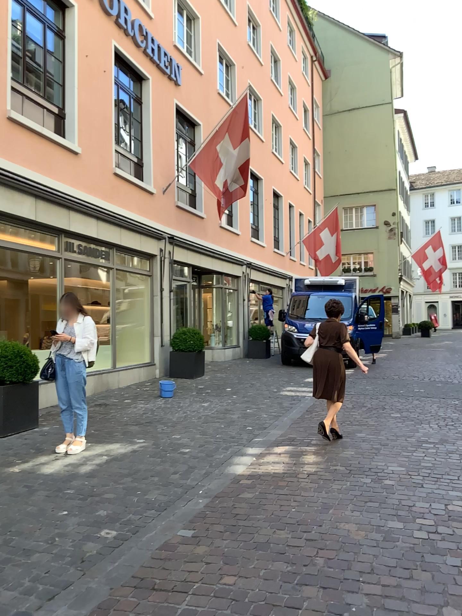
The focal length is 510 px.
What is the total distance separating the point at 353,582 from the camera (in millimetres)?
2604

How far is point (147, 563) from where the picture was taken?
2.88 m

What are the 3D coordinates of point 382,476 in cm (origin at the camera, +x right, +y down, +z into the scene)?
(124, 140, 422)

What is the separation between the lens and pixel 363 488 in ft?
12.9

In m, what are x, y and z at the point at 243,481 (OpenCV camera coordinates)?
(0.09, 1.44, 4.21)

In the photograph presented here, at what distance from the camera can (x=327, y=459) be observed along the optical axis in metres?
4.72

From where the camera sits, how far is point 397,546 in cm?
298

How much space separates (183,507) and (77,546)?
835mm

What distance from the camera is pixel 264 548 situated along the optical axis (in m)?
2.99

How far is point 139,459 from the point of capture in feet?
16.0

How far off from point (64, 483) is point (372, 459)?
270 cm

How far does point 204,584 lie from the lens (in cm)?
262

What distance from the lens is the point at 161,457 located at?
4969 mm

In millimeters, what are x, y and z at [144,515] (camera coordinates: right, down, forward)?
(-612, 1458, 3582)
